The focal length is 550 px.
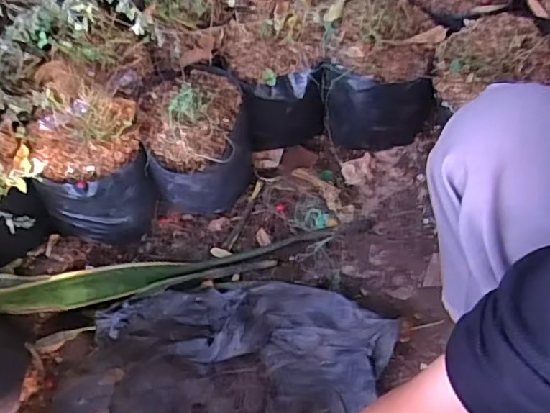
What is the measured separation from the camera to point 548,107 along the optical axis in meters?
0.382

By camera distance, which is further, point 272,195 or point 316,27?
point 272,195

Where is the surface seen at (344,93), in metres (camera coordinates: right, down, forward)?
(0.087, -0.142, 0.701)

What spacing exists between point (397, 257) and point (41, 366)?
1.596 ft

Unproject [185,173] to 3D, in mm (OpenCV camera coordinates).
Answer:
(-111, -40, 674)

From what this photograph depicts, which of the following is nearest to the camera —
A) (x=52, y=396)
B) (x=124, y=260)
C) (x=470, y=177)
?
(x=470, y=177)

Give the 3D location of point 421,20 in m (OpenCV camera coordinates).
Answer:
(0.186, -0.237, 0.709)

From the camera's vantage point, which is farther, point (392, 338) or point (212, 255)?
point (212, 255)

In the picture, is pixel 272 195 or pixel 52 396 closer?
pixel 52 396

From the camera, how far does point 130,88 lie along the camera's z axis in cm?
73.7

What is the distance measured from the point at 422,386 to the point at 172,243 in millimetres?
474

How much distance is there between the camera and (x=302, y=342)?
0.700 m

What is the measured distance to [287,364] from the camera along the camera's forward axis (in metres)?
0.695

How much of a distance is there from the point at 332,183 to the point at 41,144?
1.309 feet

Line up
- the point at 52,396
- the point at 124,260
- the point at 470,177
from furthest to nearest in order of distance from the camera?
the point at 124,260, the point at 52,396, the point at 470,177

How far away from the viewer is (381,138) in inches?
30.85

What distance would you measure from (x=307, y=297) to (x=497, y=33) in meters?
0.392

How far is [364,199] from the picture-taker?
795mm

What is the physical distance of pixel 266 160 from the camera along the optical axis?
0.834m

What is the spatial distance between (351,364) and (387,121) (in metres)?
0.319

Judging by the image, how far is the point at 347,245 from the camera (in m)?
0.770

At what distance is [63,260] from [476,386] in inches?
22.40

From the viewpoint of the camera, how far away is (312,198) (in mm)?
793
